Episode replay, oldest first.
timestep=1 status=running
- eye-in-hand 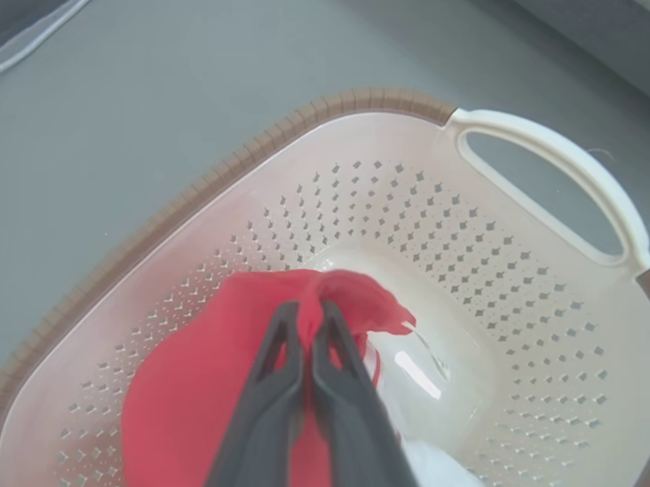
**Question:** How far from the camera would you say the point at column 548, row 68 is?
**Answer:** That's 0.41 meters.

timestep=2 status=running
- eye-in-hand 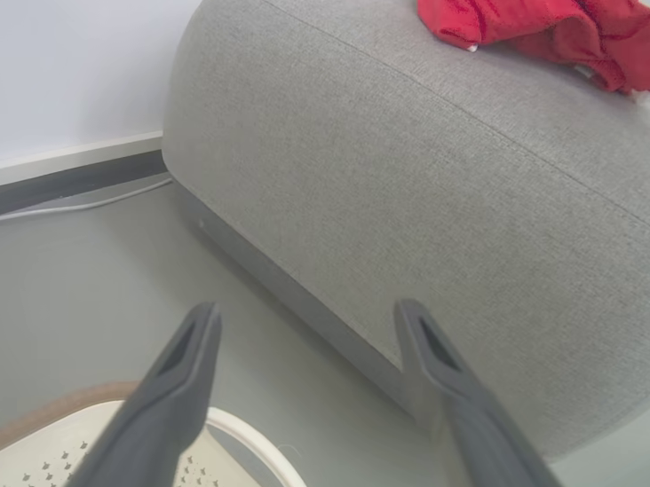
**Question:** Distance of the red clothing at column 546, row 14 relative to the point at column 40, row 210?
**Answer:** About 0.61 meters.

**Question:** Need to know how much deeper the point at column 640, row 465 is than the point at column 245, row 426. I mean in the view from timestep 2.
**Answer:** Approximately 0.31 meters.

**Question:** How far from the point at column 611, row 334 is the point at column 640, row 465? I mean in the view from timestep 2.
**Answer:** Around 0.43 meters.

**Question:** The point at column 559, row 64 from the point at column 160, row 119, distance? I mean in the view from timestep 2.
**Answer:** That's roughly 0.55 meters.

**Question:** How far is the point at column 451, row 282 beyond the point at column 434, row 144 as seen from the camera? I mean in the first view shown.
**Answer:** Approximately 0.06 meters.

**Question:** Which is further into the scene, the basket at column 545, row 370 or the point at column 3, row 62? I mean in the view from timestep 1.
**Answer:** I think the point at column 3, row 62.

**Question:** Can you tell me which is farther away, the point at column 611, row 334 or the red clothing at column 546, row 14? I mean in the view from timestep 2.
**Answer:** The red clothing at column 546, row 14 is further.

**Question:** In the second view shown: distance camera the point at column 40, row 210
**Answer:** It's 0.57 meters away.

